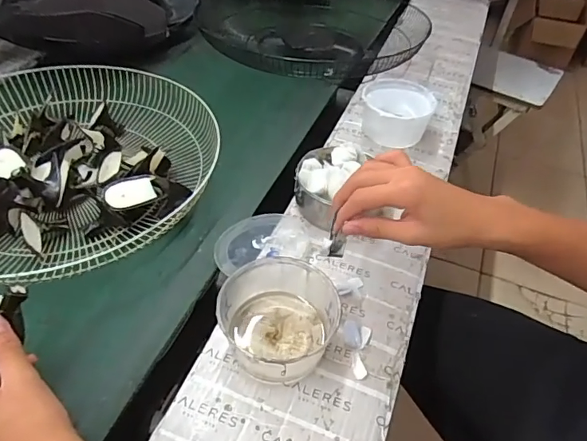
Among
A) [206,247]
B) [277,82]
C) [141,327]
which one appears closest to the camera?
[141,327]

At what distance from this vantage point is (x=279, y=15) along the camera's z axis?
112.7 centimetres

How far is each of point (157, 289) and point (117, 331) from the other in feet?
0.224

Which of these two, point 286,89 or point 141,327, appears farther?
point 286,89

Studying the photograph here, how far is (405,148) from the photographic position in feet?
2.458

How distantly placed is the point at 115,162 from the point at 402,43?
716 mm

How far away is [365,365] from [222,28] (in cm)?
88.3

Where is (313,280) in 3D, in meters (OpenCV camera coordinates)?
(0.021, 0.063, 0.482)

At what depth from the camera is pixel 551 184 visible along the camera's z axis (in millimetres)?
2247

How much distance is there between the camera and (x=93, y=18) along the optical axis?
78.6 centimetres

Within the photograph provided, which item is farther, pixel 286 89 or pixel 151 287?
pixel 286 89

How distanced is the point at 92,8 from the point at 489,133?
126.1 centimetres

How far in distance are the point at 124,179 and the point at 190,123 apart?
17.8 cm

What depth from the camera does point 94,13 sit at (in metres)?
0.779

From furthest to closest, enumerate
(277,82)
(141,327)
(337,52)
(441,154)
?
(337,52), (277,82), (441,154), (141,327)

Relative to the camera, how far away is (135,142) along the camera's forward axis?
2.404ft

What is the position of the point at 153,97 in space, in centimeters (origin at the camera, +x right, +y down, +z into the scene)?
(-23.5, -20.7, 77.0)

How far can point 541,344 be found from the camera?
1.896 feet

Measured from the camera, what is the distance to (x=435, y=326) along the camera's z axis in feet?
2.231

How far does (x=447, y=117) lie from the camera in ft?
2.727

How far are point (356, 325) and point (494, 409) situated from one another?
7.77 inches

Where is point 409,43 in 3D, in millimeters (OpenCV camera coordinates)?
(264, -401, 1041)

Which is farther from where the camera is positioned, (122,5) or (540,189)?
(540,189)
